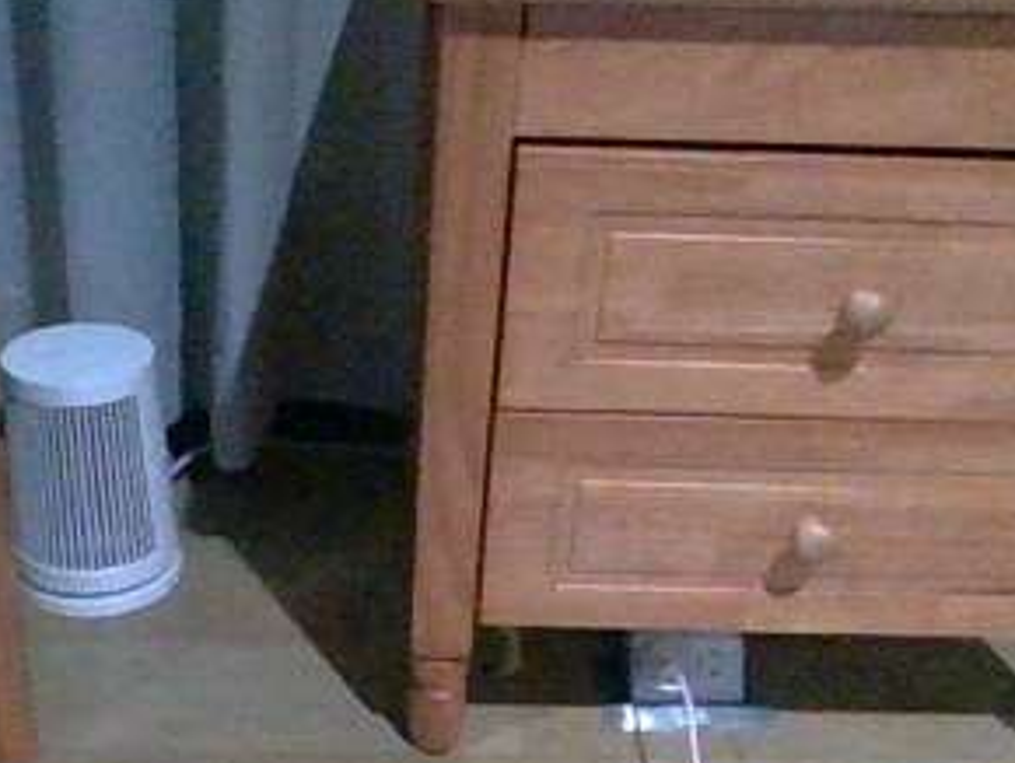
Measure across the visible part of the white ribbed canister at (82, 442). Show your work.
True span ≈ 21.7 cm
Endpoints: (67, 328), (106, 612)
Apparent span = √((106 − 67)² + (612 − 328)²) = 287 px
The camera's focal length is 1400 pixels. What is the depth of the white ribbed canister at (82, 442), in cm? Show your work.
Distance from the camera = focal length × true span / apparent span = 1400 × 21.7 / 287 = 105.9 cm
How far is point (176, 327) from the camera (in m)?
1.199
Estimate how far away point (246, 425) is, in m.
1.219
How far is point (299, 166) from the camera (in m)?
1.117
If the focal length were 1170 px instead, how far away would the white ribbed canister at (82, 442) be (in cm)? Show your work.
Distance from the camera = focal length × true span / apparent span = 1170 × 21.7 / 287 = 88.5 cm
